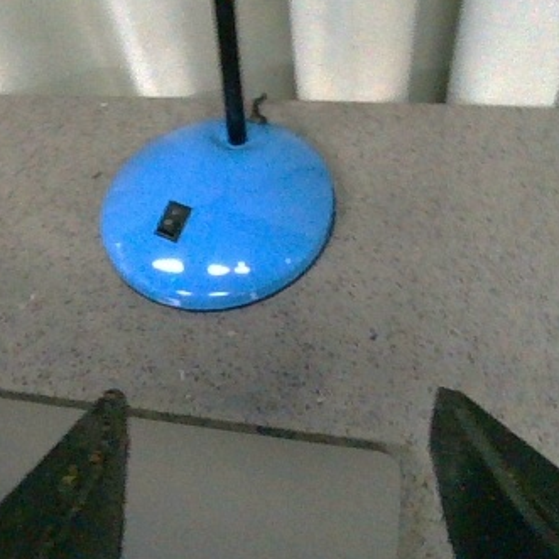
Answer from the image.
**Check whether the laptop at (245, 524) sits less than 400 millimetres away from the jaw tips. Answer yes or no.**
Yes

